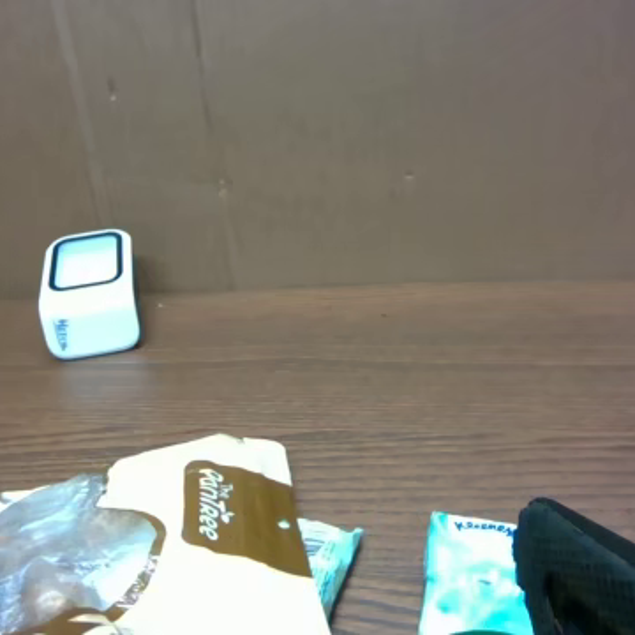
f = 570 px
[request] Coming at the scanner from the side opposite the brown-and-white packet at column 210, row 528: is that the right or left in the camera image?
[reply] left
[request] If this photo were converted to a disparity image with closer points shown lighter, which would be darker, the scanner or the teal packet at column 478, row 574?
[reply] the scanner
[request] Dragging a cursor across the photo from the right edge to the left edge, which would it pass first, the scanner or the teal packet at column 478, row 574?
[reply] the teal packet
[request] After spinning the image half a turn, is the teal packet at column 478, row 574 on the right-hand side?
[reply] no
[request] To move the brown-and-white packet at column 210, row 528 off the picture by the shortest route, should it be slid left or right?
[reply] left
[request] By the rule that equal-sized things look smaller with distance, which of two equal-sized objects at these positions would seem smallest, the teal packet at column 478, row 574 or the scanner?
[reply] the scanner
